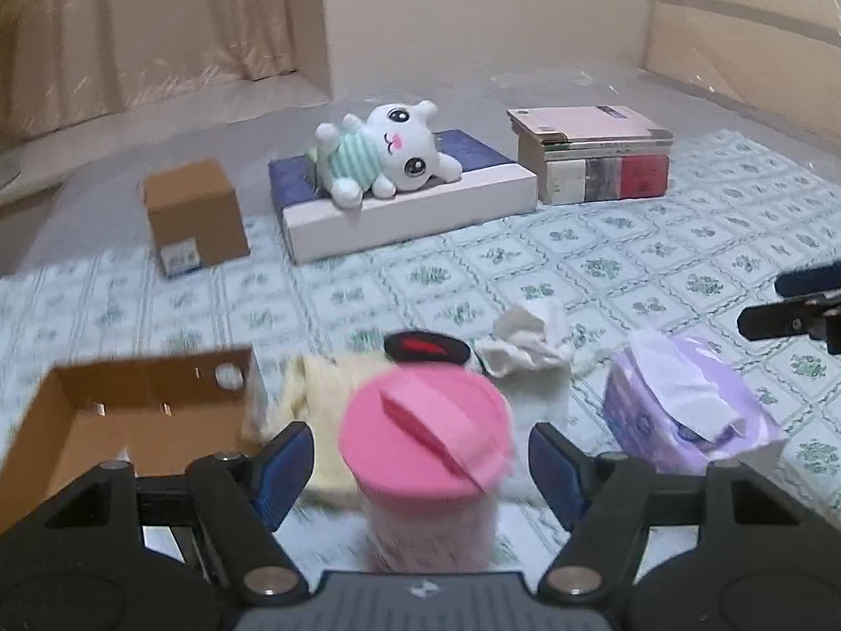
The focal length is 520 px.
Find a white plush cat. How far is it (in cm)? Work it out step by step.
Pixel: (388, 153)
Edge pixels: (316, 170), (435, 138)
Size in the image = √((435 - 316)² + (170 - 138)²) = 123 px
Real size ≈ 16.0 cm
Depth = focal length × real size / size in the image = 520 × 16.0 / 123 = 67.6 cm
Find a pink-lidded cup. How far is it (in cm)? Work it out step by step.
Pixel: (427, 447)
Edge pixels: (349, 468), (510, 468)
Size in the image = 510 - 349 = 161 px
Real size ≈ 7.7 cm
Depth = focal length × real size / size in the image = 520 × 7.7 / 161 = 24.9 cm
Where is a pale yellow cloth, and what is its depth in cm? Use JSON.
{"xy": [319, 388], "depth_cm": 41.8}
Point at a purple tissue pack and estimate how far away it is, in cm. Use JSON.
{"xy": [643, 429], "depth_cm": 35.5}
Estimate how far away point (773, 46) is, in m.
1.18
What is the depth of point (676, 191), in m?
0.79
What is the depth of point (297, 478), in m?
0.12
